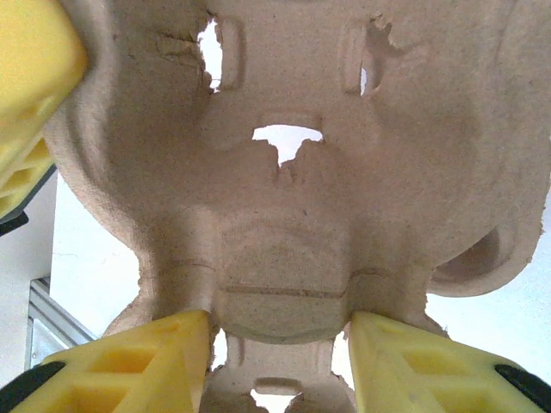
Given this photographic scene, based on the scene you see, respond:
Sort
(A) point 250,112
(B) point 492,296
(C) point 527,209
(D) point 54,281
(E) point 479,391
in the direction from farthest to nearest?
(D) point 54,281, (B) point 492,296, (C) point 527,209, (A) point 250,112, (E) point 479,391

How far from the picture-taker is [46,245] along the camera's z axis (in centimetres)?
61.5

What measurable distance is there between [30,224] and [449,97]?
685 millimetres

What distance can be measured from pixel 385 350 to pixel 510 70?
0.06m

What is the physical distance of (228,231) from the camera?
3.11 inches

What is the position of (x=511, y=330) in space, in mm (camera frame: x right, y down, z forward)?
(157, 82, 221)

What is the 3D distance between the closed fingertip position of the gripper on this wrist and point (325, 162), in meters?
0.05

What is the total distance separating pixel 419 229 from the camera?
79 millimetres

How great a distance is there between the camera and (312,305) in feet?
0.27

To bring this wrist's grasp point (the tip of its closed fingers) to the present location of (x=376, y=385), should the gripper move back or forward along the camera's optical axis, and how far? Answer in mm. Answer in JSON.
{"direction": "back", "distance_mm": 23}

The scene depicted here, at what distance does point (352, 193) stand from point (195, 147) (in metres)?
0.05

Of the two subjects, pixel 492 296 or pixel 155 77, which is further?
pixel 492 296

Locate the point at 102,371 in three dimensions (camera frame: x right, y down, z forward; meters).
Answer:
(-0.034, 0.033, 0.067)

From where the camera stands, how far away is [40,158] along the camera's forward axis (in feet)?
0.27

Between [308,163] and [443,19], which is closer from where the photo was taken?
[443,19]

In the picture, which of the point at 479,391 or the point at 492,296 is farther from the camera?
the point at 492,296

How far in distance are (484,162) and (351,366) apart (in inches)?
2.40

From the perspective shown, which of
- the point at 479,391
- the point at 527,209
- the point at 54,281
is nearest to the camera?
the point at 479,391

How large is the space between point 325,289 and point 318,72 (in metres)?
0.06

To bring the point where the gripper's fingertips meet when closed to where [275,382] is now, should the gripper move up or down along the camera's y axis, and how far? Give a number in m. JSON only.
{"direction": "down", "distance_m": 0.034}

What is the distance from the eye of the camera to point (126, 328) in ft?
0.28

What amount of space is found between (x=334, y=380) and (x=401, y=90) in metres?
0.10

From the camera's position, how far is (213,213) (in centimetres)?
8.1

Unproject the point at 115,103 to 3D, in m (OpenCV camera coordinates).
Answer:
(-0.035, -0.023, 0.075)

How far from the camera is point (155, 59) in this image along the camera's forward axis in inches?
3.16

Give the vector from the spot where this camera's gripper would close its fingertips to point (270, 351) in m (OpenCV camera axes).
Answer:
(-0.002, 0.019, 0.029)

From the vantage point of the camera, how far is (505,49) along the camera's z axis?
0.215ft
